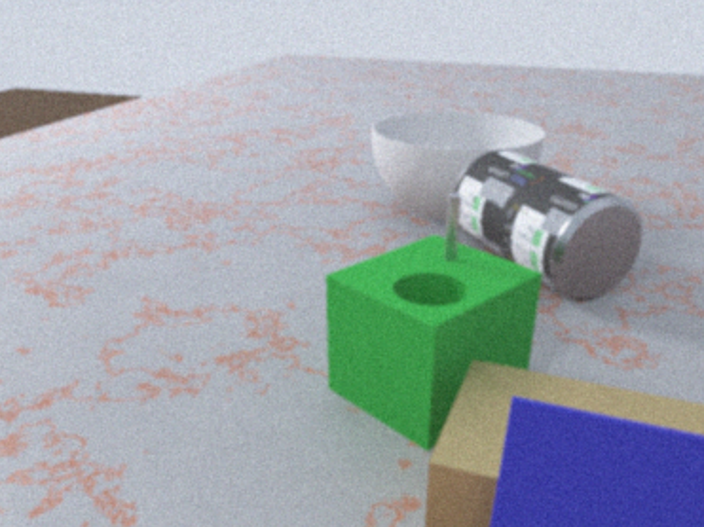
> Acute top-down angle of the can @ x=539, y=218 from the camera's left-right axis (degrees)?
68
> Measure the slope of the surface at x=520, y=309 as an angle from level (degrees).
90
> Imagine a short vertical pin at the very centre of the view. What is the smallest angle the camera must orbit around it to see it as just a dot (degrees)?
66
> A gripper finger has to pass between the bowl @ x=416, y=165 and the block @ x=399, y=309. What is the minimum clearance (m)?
0.161
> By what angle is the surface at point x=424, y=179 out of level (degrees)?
74
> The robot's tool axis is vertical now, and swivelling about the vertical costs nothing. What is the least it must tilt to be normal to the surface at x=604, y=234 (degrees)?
90
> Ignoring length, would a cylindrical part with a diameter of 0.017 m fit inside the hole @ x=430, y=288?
Yes
